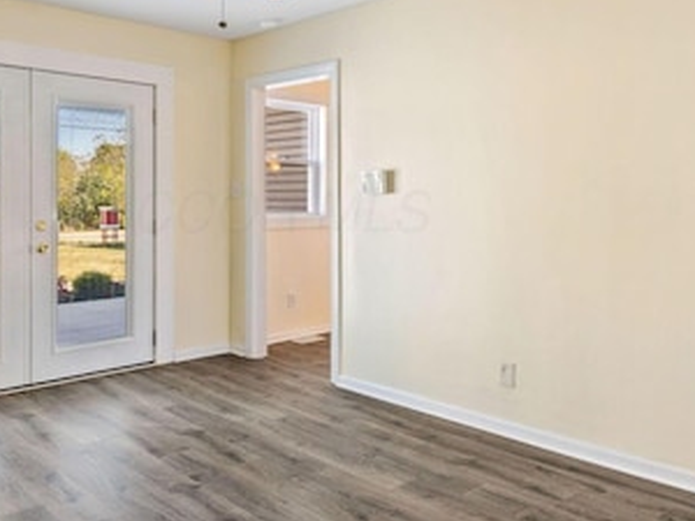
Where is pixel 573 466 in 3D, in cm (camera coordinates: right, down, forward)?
(105, 96, 351)

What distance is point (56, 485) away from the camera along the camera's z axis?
3.04 m

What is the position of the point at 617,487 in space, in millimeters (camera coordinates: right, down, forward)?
(1168, 986, 3283)

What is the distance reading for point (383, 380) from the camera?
4.52 meters

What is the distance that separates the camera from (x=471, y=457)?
3575mm

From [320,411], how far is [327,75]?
2.21 metres

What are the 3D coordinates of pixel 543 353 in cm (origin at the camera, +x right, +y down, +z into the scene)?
(99, 46, 374)

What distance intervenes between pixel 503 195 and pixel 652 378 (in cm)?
113

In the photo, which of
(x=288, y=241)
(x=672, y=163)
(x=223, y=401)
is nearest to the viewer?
(x=672, y=163)

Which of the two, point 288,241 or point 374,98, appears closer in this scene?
point 374,98

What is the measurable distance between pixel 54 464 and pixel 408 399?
2.07 meters

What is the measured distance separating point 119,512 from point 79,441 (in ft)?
2.95

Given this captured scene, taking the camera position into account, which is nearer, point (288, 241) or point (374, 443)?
point (374, 443)

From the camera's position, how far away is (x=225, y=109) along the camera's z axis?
214 inches

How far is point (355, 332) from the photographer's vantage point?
467cm

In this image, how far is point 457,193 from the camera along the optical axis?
13.3ft

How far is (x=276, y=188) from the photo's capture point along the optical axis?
6.64m

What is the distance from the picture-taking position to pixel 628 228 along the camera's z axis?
3387 mm

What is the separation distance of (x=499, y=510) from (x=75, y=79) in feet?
11.9

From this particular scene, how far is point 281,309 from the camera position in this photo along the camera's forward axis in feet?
20.4

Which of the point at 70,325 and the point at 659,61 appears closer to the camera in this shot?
the point at 659,61

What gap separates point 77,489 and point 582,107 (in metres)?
2.95

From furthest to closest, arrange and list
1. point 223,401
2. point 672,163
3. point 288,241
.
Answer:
point 288,241 > point 223,401 > point 672,163
